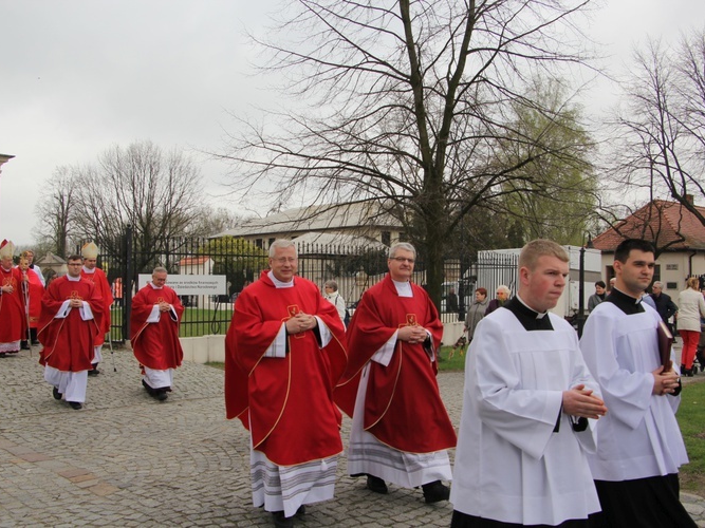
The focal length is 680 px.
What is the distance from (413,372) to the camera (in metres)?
5.85

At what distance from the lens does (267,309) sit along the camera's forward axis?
5.55 m

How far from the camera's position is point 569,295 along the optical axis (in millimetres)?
23925

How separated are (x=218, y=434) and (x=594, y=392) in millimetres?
5791

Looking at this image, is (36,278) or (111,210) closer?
(36,278)

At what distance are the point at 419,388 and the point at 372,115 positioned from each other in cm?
990

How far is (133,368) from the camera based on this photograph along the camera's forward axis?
13.0 metres

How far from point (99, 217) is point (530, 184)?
30.6 metres

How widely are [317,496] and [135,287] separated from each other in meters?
10.7

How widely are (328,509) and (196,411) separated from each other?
4.62 meters

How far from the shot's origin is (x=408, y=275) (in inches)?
243

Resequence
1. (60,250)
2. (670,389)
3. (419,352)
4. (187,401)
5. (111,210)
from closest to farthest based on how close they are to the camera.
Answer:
(670,389), (419,352), (187,401), (111,210), (60,250)

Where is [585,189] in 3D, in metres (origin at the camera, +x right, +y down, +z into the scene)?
(4.93, -1.58, 14.46)

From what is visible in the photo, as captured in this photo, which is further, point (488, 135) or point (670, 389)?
point (488, 135)

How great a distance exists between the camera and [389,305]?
6116mm

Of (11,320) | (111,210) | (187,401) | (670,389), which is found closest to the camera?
(670,389)

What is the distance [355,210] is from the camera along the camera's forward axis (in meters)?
16.1

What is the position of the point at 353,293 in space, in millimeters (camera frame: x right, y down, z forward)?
(28, 769, 18032)

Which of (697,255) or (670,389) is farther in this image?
(697,255)

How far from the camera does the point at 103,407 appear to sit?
32.3 ft

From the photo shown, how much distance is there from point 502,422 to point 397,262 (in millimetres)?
3056

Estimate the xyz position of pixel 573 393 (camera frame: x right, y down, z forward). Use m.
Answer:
(1.00, 0.59, 3.09)

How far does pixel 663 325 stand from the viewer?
4.11 metres
